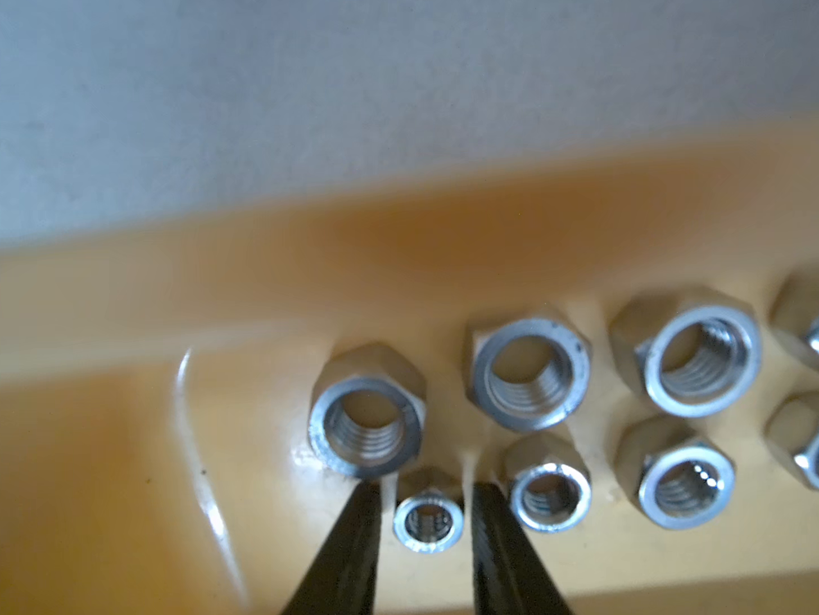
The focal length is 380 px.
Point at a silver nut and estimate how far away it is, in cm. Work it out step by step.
Pixel: (693, 386)
Edges: (678, 290), (697, 417)
Size in the image = √((697 − 678)² + (417 − 290)²) = 128 px
Real size ≈ 2.6 cm
Depth = focal length × real size / size in the image = 380 × 2.6 / 128 = 7.7 cm
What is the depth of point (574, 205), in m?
0.080
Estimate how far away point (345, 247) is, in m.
0.083
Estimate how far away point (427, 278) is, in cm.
8.5
